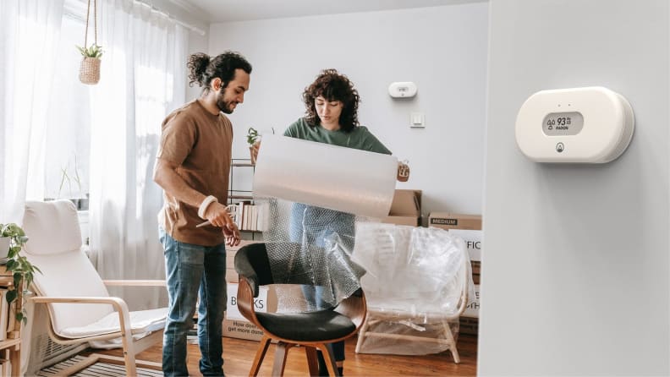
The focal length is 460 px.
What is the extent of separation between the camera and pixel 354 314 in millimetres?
1779

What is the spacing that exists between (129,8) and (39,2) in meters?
0.73

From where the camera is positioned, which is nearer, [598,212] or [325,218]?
[598,212]

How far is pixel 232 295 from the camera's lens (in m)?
3.00

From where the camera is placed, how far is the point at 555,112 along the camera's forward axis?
46 centimetres

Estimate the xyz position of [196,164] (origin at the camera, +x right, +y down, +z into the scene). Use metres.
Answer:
(-0.58, -0.10, 1.93)

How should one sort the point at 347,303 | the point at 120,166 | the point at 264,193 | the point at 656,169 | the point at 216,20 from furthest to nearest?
1. the point at 216,20
2. the point at 120,166
3. the point at 347,303
4. the point at 264,193
5. the point at 656,169

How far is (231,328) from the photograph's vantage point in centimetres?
302

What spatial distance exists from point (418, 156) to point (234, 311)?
1705 millimetres

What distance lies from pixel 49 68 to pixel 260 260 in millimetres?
1573

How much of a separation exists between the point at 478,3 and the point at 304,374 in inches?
107

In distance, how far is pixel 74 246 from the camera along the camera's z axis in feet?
8.10

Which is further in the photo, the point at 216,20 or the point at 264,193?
the point at 216,20

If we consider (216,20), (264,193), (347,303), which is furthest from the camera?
(216,20)

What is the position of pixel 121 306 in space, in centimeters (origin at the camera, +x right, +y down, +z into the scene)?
(-93, 52, 202)

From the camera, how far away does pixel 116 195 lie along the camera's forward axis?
2.94 m

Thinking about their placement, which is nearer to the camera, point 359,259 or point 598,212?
point 598,212

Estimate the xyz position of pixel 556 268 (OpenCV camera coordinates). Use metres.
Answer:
(0.23, 0.08, 0.48)

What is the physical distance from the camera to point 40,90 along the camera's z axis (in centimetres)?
237

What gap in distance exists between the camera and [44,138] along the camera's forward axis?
2.44 metres

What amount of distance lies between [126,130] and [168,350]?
160 cm

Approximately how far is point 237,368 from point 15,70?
6.11 feet

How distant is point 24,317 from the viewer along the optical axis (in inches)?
76.3
